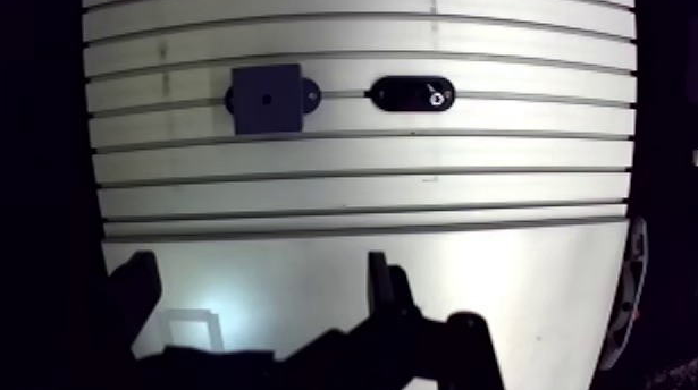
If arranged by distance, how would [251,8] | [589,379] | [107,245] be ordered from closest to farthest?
[251,8]
[107,245]
[589,379]

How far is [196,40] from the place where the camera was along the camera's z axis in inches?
19.71

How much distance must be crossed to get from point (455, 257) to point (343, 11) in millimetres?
355

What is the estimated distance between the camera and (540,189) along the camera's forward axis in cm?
57.5

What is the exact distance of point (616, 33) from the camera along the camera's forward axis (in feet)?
1.718

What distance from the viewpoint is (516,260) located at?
0.586m

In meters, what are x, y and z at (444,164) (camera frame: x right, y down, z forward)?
(0.124, -0.039, 0.558)

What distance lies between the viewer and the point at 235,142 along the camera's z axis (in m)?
0.538

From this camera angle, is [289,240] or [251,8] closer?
[251,8]

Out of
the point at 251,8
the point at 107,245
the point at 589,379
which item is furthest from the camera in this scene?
the point at 589,379

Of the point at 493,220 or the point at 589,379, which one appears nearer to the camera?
the point at 493,220

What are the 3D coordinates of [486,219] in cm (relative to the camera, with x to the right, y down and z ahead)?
(19.0, 3.3, 58.1)

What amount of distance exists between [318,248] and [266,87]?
223 millimetres

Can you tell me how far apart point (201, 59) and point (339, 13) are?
18.2cm

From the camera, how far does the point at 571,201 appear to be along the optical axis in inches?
23.00

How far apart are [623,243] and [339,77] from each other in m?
0.502

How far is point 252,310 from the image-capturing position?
1.910 feet

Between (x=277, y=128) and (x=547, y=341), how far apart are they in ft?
1.733

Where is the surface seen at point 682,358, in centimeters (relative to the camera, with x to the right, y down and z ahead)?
(196.2, 92.8, 185.0)

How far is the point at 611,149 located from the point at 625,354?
6.015ft

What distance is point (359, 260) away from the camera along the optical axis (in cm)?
57.2

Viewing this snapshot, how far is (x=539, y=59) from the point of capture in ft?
1.750

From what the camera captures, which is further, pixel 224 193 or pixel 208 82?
pixel 224 193
